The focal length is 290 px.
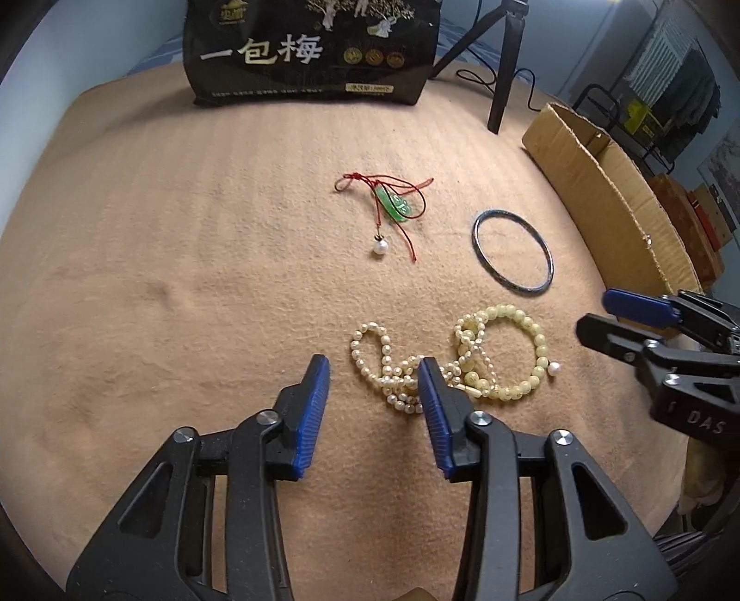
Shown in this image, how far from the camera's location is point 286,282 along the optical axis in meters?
0.142

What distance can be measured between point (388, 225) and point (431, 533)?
0.176 metres

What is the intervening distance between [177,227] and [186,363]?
85 millimetres

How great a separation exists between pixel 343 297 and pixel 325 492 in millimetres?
97

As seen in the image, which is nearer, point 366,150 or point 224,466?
point 224,466

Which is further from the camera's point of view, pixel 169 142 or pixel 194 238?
pixel 169 142

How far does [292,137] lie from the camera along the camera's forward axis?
0.192 meters

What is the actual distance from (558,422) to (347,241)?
172 millimetres

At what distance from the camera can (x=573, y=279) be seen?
0.185m

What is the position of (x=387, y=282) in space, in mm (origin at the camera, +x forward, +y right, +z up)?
(153, 9, 5)

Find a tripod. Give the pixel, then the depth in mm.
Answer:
(503, 70), 222 mm

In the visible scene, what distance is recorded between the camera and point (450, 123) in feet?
0.808

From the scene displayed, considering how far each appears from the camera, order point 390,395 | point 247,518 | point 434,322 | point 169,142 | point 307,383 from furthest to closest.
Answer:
1. point 169,142
2. point 434,322
3. point 390,395
4. point 307,383
5. point 247,518

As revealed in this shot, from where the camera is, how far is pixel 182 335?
4.68 inches

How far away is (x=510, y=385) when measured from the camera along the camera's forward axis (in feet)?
0.459

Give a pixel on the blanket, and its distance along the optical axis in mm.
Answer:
[185,278], 131 mm

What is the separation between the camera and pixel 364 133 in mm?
208

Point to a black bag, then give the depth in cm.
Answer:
[310, 51], 18.4 cm

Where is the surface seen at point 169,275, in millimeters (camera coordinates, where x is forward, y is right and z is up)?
(130, -112, 9)

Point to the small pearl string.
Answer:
(371, 364)

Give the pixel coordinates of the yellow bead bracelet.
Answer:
(514, 351)

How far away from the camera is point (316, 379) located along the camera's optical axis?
0.333 feet
